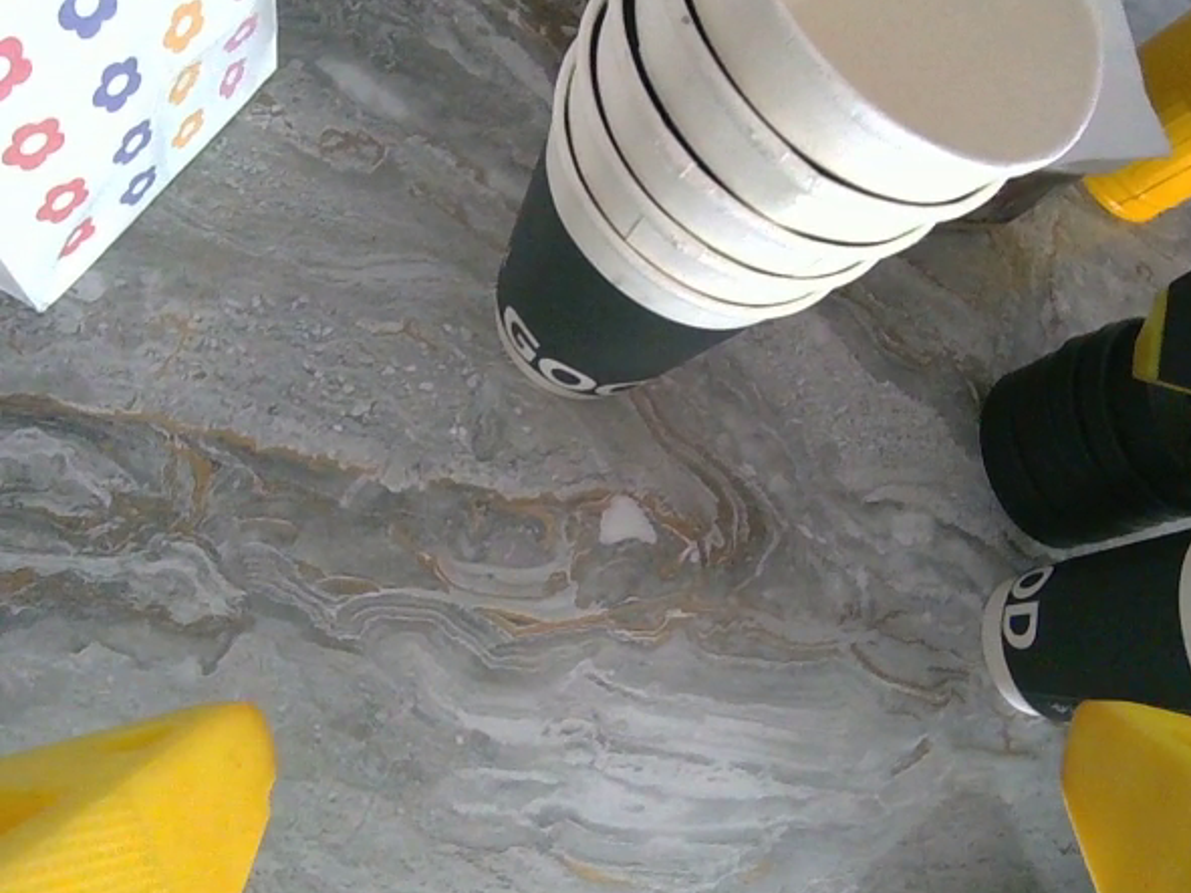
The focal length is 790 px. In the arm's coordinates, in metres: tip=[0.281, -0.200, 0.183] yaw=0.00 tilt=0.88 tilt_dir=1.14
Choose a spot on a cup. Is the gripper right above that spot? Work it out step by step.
Cup: pixel (1175, 621)
Spot straight below the gripper: (414, 730)
Offset right in the picture ≈ 0.222 m
Offset up in the picture ≈ 0.034 m
Picture right, in the arm's axes = (cos(yaw), sin(yaw)) = (cos(0.00), sin(0.00)) = (1.000, 0.000)
Picture up, in the arm's axes = (-sin(yaw), cos(yaw)) = (0.000, 1.000)
Move = offset right · picture right + offset up · picture up = 0.222 · (1.000, 0.000) + 0.034 · (0.000, 1.000) = (0.222, 0.034) m
New position = tip + move = (0.281, -0.200) + (0.222, 0.034) = (0.503, -0.166) m
Length of the move = √(0.222² + 0.034²) = 0.225 m
Lined up (within 0.02 m)? 0.225 ≥ 0.02, so no
